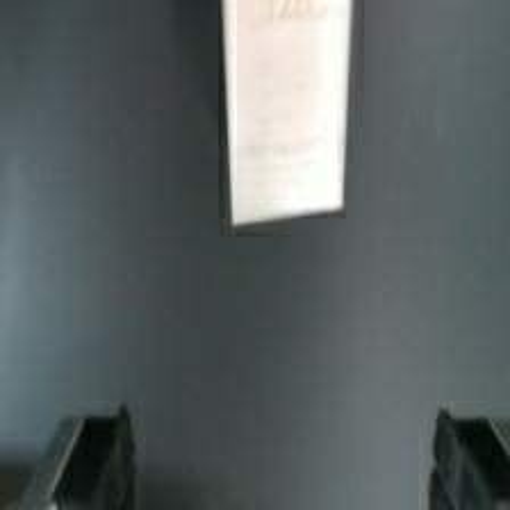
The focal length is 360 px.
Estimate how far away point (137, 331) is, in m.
0.14
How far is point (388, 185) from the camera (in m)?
0.13
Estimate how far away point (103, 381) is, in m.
0.14
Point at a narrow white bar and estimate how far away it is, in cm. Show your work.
Pixel: (288, 60)
Endpoints: (228, 112), (347, 112)
Apparent span = 347 - 228 = 119 px
Physical span ~ 3.1 cm
Distance from the camera = focal length * physical span / apparent span = 360 * 3.1 / 119 = 9.4 cm
